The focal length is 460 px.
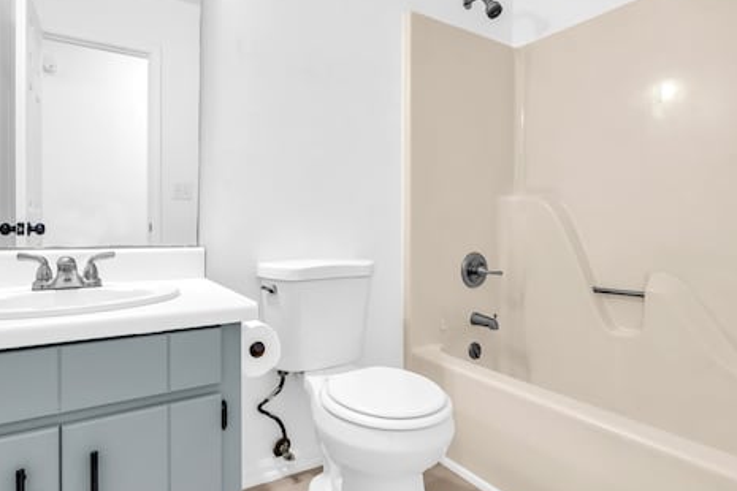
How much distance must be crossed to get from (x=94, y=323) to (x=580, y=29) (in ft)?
7.15

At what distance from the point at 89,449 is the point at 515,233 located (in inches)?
75.1

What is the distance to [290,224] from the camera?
1.70 meters

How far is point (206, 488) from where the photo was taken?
1.00 m

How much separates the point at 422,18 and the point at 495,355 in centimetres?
157

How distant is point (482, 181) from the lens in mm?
2205

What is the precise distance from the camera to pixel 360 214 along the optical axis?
74.3 inches

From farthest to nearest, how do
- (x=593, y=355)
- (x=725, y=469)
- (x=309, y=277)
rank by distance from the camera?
(x=593, y=355) > (x=309, y=277) > (x=725, y=469)

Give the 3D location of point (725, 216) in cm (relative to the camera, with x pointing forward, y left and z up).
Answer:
(165, -123, 10)

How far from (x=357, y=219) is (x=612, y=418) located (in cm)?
109

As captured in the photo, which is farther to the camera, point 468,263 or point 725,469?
point 468,263

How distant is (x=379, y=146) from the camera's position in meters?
1.93

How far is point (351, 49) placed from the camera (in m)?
1.83

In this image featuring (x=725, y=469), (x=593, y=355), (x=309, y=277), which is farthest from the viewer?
(x=593, y=355)

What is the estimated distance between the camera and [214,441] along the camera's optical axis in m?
1.00

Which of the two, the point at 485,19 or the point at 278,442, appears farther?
the point at 485,19

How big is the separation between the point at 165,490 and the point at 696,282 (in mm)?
1825

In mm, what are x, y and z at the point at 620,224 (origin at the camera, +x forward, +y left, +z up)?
(1926, -1025, 89)

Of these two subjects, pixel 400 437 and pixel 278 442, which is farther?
pixel 278 442

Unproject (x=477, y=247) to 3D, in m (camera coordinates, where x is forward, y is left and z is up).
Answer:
(2.20, -0.51, -0.01)

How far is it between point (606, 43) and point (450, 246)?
3.50ft

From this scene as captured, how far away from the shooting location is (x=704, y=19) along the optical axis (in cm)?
169

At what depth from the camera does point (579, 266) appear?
6.56ft
